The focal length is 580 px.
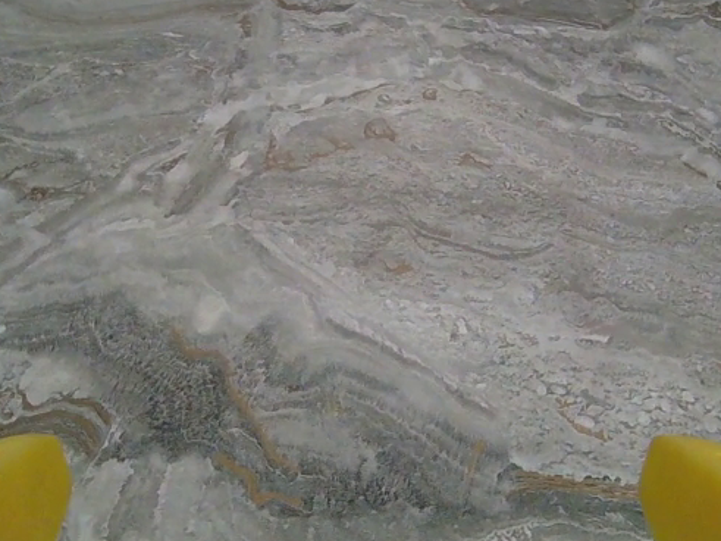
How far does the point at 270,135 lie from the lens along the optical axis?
9.74 inches

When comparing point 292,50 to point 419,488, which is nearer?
point 419,488

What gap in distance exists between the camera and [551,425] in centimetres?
16.7

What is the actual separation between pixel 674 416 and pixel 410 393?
0.075 m

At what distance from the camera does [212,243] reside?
21.1cm

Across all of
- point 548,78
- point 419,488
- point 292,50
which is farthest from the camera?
point 292,50

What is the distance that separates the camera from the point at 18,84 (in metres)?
0.278

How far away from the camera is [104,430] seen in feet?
0.552

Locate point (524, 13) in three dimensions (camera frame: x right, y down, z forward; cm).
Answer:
(8.7, -13.6, 30.2)

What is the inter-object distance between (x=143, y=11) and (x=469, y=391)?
279 millimetres

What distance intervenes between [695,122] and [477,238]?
0.118 m

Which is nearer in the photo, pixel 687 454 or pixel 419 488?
pixel 687 454

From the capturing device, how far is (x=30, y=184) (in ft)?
0.764

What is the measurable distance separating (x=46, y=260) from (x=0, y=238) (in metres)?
0.025

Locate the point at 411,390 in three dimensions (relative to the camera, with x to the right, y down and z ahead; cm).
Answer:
(1.5, 3.6, 17.4)

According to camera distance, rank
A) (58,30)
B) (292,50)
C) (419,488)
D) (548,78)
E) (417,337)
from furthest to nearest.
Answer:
1. (58,30)
2. (292,50)
3. (548,78)
4. (417,337)
5. (419,488)

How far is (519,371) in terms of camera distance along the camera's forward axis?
6.97 inches

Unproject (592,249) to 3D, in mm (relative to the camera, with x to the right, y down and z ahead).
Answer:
(82, -8, 205)

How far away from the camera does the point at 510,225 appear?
0.698ft

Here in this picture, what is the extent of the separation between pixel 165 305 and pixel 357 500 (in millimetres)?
91

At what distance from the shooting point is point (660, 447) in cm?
9.0

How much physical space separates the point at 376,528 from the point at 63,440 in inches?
3.70
